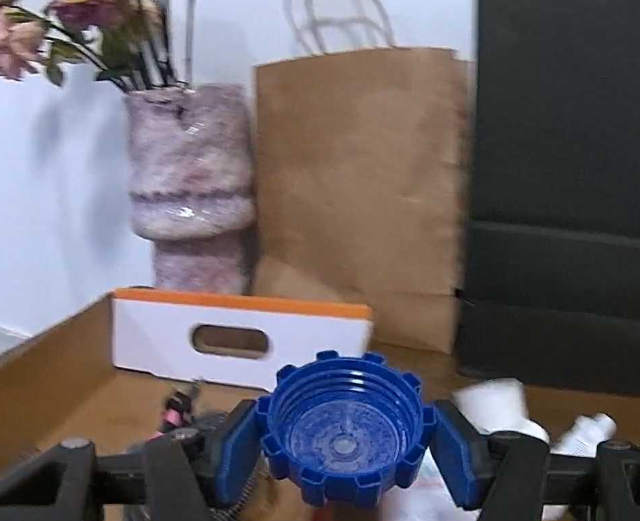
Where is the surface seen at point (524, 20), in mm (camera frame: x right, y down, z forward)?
(151, -183, 329)

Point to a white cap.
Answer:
[494, 400]

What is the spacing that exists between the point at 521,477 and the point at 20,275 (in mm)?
962

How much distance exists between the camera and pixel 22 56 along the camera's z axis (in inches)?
16.02

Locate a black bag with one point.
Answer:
(616, 183)

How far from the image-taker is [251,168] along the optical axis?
520mm

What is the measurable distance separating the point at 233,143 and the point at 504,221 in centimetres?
27.1

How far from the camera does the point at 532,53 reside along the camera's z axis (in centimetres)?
33.2

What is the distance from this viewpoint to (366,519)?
0.821ft

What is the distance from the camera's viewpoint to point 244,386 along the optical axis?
15.39 inches

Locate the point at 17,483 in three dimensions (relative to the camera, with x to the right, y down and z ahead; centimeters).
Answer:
(-5.3, 3.7, 7.0)

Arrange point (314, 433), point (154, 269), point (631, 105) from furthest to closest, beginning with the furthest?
point (154, 269), point (631, 105), point (314, 433)

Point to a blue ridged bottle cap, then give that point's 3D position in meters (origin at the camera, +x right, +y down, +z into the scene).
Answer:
(342, 428), at (0.006, 0.047, 0.137)

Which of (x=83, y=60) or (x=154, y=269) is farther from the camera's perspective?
(x=154, y=269)

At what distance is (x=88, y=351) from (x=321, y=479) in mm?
333

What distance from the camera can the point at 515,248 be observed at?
368 millimetres

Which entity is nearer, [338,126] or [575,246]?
[575,246]

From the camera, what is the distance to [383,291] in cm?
45.8

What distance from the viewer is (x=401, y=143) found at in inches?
17.10

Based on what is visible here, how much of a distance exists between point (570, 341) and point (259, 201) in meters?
0.332
